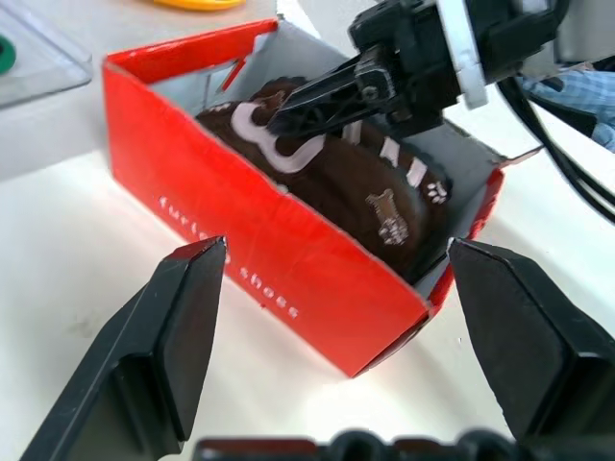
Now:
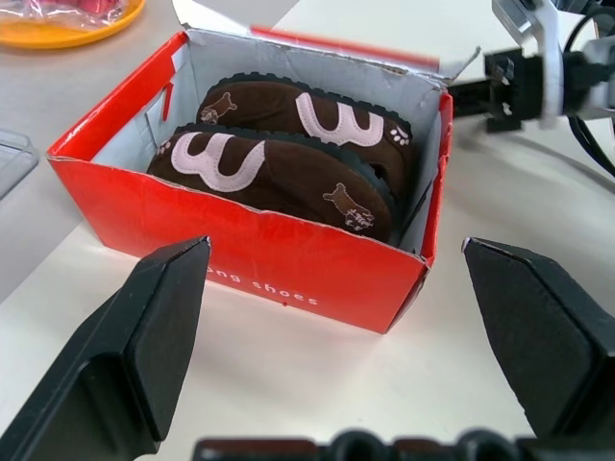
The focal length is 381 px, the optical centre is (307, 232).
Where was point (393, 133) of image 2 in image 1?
[430, 187]
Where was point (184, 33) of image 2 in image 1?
[275, 22]
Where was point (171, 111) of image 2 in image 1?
[232, 86]
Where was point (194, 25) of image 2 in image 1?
[288, 19]
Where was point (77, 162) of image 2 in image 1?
[129, 81]
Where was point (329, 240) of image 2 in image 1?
[339, 249]
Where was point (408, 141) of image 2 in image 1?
[444, 200]
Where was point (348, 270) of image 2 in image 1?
[344, 290]
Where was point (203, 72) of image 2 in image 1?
[277, 65]
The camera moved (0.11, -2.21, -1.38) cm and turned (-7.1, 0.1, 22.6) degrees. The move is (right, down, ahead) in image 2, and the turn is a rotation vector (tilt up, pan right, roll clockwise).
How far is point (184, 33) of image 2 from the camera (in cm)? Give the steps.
Same point in image 1: (275, 22)
Lens distortion: small
Corrected for the turn = (275, 22) rotated by (7.1, -0.1, -22.6) degrees = (178, -11)
Disparity in y = -11 - 33 = -44 px
Pixels from centre = -11 - 232 = -243 px
Depth = (focal length × move down - pixels from centre × move ahead) / disparity = (381 × (-2.21) - (-243) × (-1.38)) / (-44) = (-842.01 - 335.34) / (-44) = -1177.35 / (-44) = 26.8 cm
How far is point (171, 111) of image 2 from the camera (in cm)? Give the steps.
Same point in image 1: (232, 86)
Lens distortion: small
Corrected for the turn = (232, 86) rotated by (7.1, -0.1, -22.6) degrees = (165, 73)
Disparity in y = 73 - 111 = -38 px
Pixels from centre = 73 - 232 = -159 px
Depth = (focal length × move down - pixels from centre × move ahead) / disparity = (381 × (-2.21) - (-159) × (-1.38)) / (-38) = (-842.01 - 219.42) / (-38) = -1061.43 / (-38) = 27.9 cm
